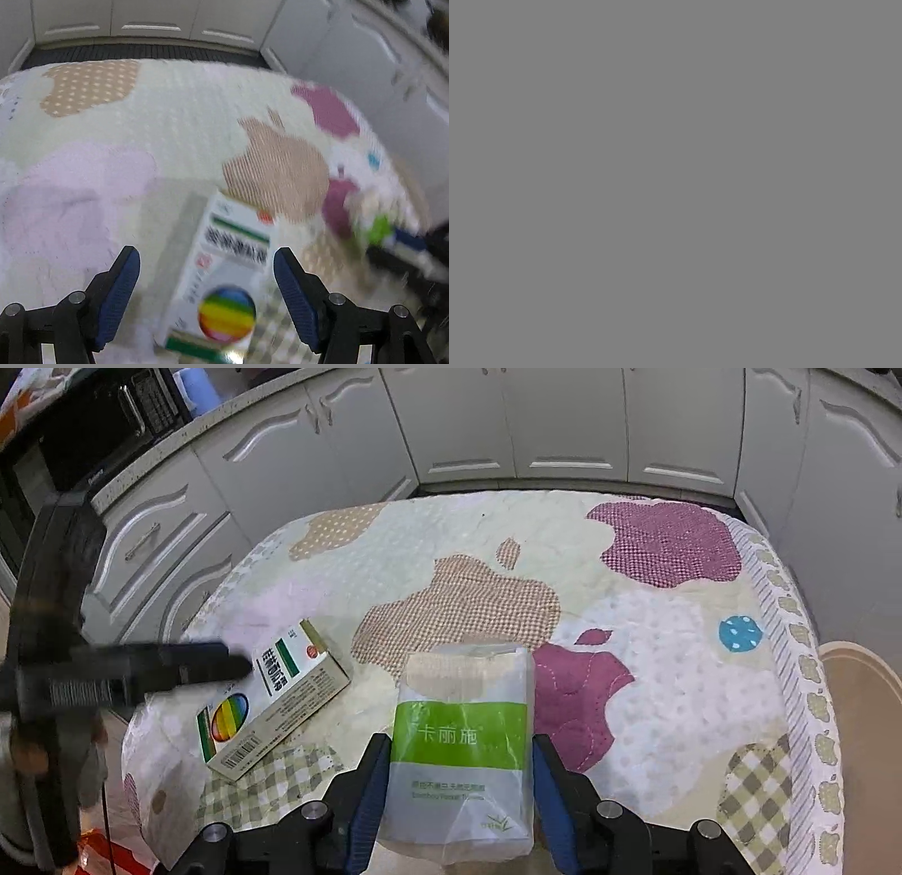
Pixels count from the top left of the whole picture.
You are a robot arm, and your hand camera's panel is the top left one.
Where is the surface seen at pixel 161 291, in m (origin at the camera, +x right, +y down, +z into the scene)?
(-0.041, 0.071, 0.141)

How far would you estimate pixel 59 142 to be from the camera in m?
0.169

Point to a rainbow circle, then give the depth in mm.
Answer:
(227, 314), 120 mm

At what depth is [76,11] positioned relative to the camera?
0.818 m

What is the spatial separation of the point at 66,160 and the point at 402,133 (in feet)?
2.909

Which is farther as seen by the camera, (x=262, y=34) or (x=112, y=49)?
(x=262, y=34)

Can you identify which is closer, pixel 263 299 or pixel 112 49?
pixel 263 299

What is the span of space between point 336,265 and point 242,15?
4.640ft

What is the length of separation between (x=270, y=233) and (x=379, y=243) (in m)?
0.097

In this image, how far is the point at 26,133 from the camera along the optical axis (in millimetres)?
160

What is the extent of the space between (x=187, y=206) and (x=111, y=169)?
68 mm

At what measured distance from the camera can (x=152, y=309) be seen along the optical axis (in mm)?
132

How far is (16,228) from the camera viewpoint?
122 mm

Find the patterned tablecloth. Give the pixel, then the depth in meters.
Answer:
[140, 142], 0.196 meters

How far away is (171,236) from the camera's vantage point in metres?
0.163

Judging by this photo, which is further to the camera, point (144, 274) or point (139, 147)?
point (139, 147)

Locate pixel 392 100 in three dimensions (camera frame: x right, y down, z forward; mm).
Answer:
(595, -290, 650)

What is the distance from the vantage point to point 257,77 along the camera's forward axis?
314 mm

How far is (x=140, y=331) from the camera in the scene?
12.2 centimetres
